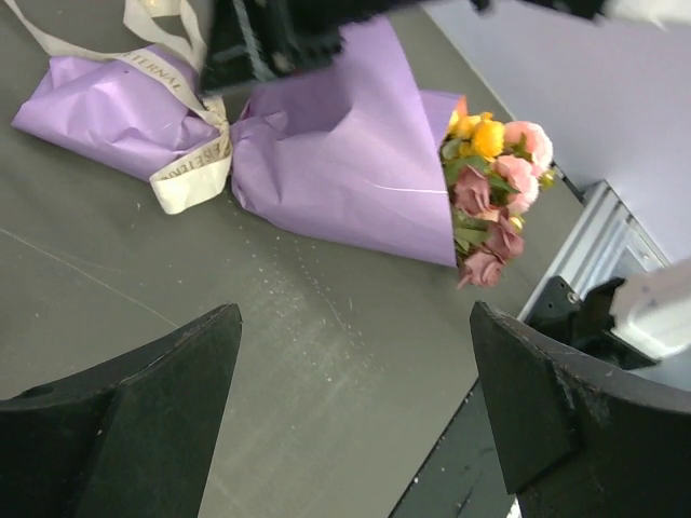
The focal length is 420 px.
Query: Tell me the distance from the camera to point (226, 42). Use a full sentence.
Result: The depth at point (226, 42) is 0.282 m.
Query: Give the depth of point (407, 376) relative to the camera. Use a full sentence.
Result: Point (407, 376) is at a depth of 0.450 m.
Query: What is the distance between the camera and point (321, 131)? Use a full sentence.
Result: By my estimate, point (321, 131) is 0.335 m from the camera.
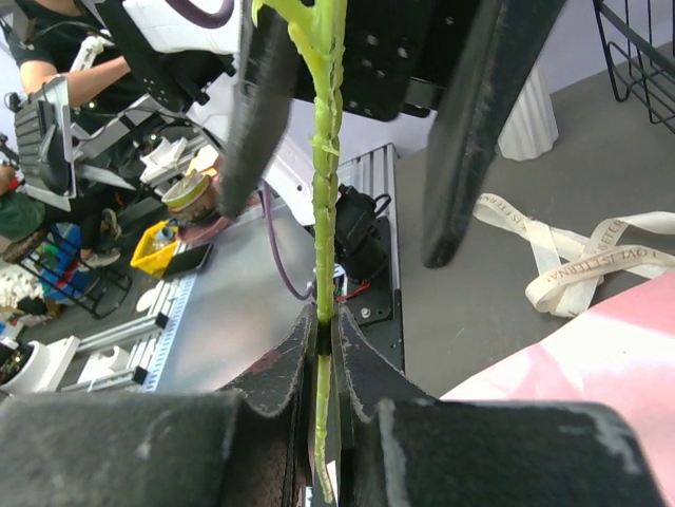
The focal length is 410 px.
Query: Tell me the distance from the camera to point (299, 313). Use a full sentence.
Result: The depth at point (299, 313) is 0.655 m.
Query: Give the depth of point (503, 191) relative to the camera. Use a full sentence.
Result: Point (503, 191) is at a depth of 0.587 m.
Query: What is the distance between the camera and point (44, 153)? Use a full sentence.
Result: By my estimate, point (44, 153) is 0.636 m from the camera.
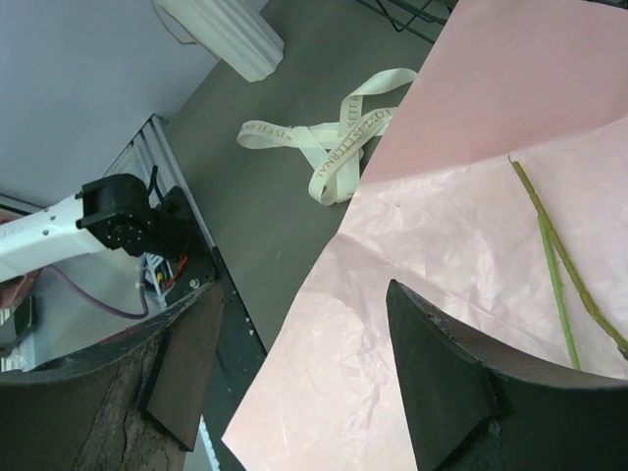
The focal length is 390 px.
Query: Tell me the distance from the camera to point (478, 130). Use a full sentence.
Result: The depth at point (478, 130) is 0.324 m.
Query: Give the depth of point (604, 369) relative to the camera. Use a full sentence.
Result: Point (604, 369) is at a depth of 0.276 m.
Query: What is the distance between the camera and point (286, 361)? Use a full sentence.
Result: By my estimate, point (286, 361) is 0.392 m from the camera.
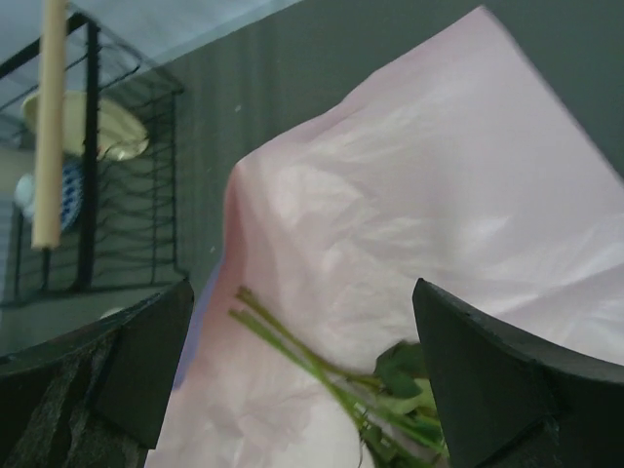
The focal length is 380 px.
Query: Tell me the distance from the camera to point (525, 106). Use a full sentence.
Result: The depth at point (525, 106) is 0.337 m.
Query: Give the depth of point (522, 282) relative to the camera. Use a full sentence.
Result: Point (522, 282) is at a depth of 0.318 m.
Query: What is the distance between the camera and point (139, 160)? Use a full sentence.
Result: By my estimate, point (139, 160) is 0.560 m from the camera.
